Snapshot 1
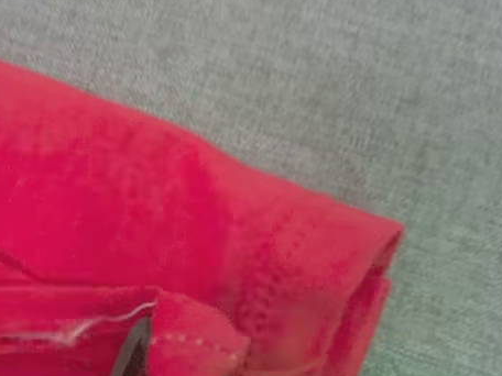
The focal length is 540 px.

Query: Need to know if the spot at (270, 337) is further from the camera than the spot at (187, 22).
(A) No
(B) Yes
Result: A
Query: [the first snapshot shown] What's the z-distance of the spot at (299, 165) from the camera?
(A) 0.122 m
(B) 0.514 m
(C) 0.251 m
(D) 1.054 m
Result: A
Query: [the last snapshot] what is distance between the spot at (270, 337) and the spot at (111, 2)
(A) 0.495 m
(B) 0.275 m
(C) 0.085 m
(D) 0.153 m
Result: C
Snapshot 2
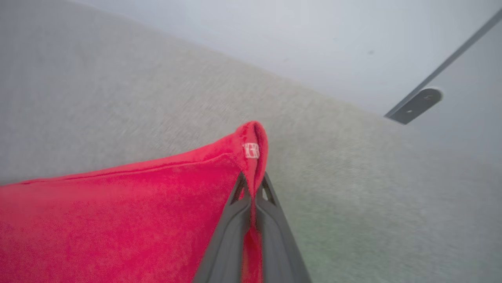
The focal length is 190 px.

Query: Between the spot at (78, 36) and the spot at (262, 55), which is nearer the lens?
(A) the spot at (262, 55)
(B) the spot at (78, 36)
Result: B
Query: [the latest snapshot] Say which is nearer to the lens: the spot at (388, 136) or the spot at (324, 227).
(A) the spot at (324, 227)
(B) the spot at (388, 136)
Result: A
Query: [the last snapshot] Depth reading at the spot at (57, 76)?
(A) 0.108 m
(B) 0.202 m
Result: B
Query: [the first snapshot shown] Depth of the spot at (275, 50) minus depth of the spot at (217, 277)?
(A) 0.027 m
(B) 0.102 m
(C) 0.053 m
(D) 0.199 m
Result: A
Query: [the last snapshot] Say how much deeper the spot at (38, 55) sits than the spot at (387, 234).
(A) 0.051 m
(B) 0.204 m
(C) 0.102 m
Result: A
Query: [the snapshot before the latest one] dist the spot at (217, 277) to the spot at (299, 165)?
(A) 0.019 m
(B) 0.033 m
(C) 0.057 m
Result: B
